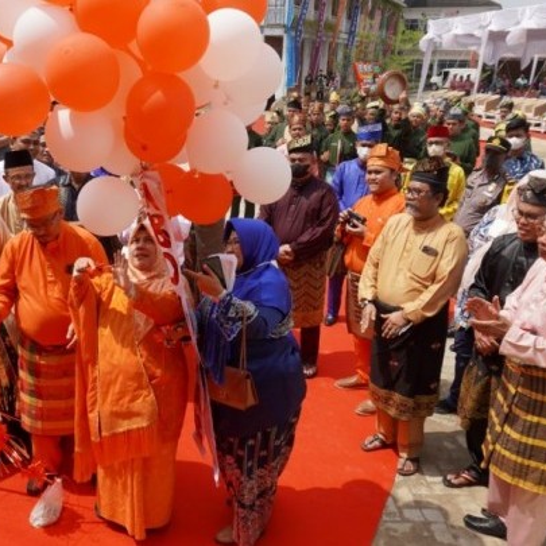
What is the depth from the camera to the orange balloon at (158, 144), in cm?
220.5
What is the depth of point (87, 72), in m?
2.033
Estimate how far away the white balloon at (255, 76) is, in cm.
247.1
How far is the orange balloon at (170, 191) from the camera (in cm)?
256.6
